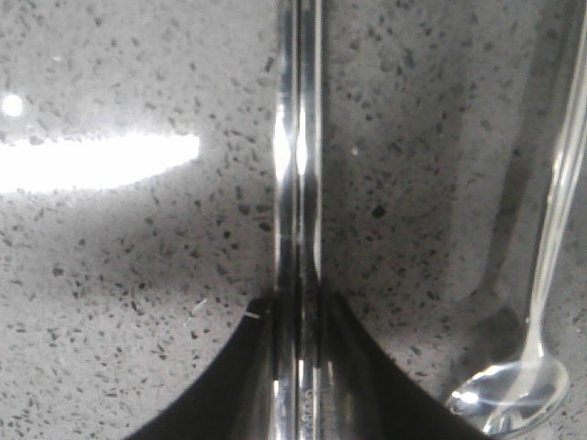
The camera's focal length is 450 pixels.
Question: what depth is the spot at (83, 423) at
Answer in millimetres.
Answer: About 136 mm

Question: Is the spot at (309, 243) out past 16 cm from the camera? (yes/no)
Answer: No

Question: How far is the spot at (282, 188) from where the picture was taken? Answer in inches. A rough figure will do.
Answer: About 4 in

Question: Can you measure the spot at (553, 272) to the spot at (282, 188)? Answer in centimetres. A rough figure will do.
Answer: About 8 cm

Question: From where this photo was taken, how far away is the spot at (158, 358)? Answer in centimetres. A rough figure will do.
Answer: About 13 cm

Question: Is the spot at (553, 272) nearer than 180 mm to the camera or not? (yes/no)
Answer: Yes

